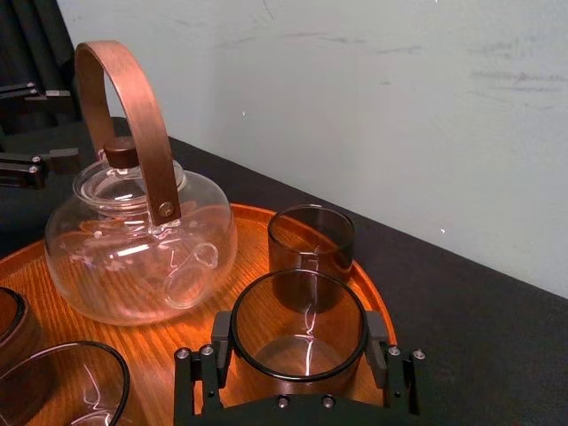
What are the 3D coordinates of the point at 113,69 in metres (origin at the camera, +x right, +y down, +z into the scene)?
(-0.097, -0.083, 0.194)

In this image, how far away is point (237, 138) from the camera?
531 mm

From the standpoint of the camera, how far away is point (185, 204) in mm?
256

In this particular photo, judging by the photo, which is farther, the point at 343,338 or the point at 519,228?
the point at 519,228

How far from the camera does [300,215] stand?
0.957 ft

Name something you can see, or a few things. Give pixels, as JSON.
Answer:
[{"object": "glass", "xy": [298, 328]}]

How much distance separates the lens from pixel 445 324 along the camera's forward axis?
0.877 ft

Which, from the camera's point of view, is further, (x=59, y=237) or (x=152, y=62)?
(x=152, y=62)

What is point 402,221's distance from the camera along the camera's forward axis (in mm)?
387

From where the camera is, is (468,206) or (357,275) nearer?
(357,275)

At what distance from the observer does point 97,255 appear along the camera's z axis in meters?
0.23

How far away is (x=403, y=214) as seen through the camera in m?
0.38

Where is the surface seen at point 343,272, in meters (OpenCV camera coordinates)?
(0.044, 0.041, 0.266)

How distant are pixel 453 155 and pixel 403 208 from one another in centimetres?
7.9

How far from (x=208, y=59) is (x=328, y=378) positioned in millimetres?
485

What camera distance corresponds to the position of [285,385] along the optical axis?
15.1 centimetres

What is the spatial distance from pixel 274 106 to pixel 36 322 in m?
0.35

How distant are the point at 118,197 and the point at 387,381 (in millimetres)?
202
